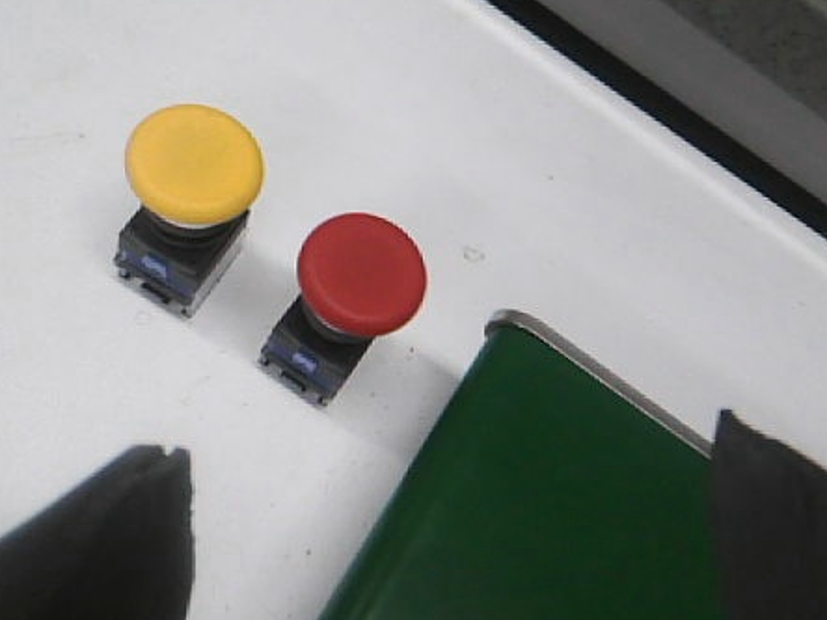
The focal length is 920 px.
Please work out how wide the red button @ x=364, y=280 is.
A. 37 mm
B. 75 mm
A.
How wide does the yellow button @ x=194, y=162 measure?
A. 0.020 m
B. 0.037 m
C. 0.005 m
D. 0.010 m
B.
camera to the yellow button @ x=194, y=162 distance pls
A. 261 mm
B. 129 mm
A.
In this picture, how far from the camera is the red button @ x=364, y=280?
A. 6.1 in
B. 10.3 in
B.
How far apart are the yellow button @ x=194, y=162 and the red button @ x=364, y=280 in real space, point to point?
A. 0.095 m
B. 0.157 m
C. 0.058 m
C.
